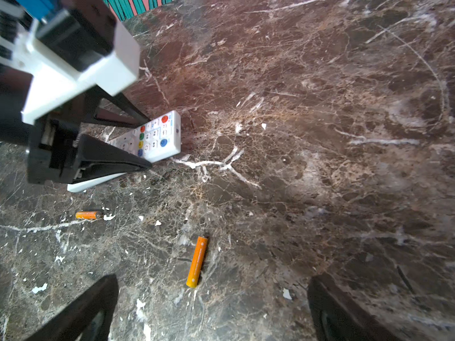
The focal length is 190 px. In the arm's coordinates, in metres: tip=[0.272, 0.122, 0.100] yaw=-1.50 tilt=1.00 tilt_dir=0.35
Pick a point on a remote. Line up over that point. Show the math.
Remote: at (160, 138)
Going straight down, the gripper lands at: (250, 284)
Error right in the picture ≈ -0.074 m
Error up in the picture ≈ 0.134 m
Picture right, in the arm's axes = (cos(yaw), sin(yaw)) = (cos(-1.50), sin(-1.50)) = (0.071, -0.997)
Picture up, in the arm's axes = (-sin(yaw), cos(yaw)) = (0.997, 0.071)
Move = error right × picture right + error up × picture up = -0.074 × (0.071, -0.997) + 0.134 × (0.997, 0.071) = (0.128, 0.083) m
New position = tip + move = (0.272, 0.122) + (0.128, 0.083) = (0.400, 0.205) m
Length of the move = √(0.128² + 0.083²) = 0.153 m
Lined up already (within 0.02 m)? 0.153 ≥ 0.02, so no
